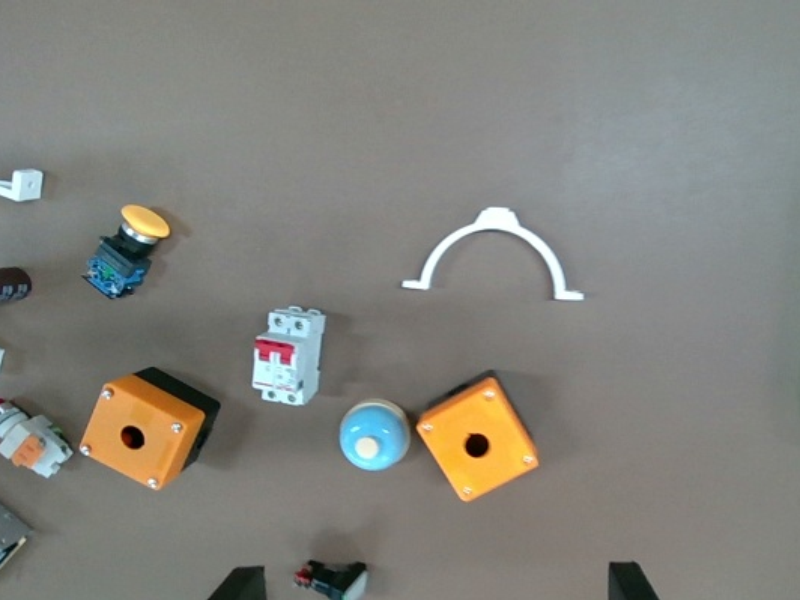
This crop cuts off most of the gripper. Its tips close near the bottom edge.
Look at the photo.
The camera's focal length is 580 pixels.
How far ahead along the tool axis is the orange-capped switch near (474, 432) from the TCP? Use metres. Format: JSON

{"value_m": 0.310}

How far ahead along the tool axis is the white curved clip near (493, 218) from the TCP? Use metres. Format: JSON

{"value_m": 0.341}

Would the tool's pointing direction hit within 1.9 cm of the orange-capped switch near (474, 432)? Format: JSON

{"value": false}

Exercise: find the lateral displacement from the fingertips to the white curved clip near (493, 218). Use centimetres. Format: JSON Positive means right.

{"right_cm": 2.9}

